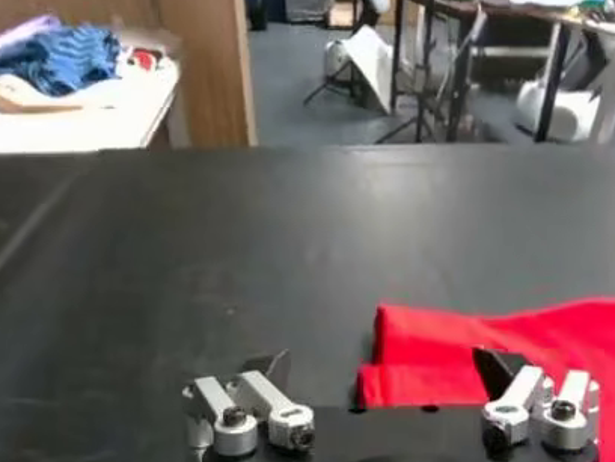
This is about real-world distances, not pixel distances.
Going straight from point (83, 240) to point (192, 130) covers 79.3 cm.
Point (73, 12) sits 124.5 cm from the camera.
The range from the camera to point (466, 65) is 216.3 cm.
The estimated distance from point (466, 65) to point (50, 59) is 183.4 cm.
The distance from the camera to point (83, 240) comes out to 43.8 cm.
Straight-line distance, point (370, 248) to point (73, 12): 115.2 cm.
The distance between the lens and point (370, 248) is 41.9 cm.
